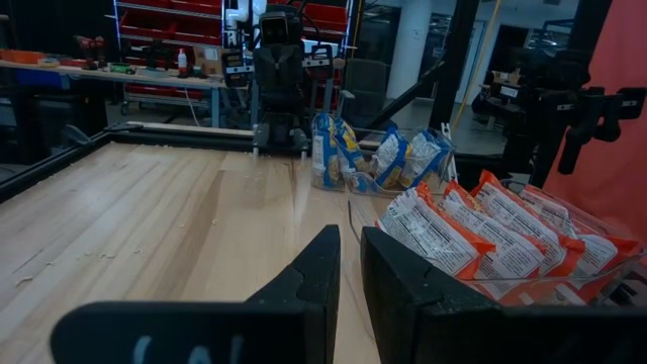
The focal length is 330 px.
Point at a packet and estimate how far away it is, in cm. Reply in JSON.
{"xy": [414, 221], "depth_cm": 32.5}
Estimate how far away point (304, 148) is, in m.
0.745
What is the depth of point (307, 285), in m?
0.065
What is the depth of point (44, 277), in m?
0.319
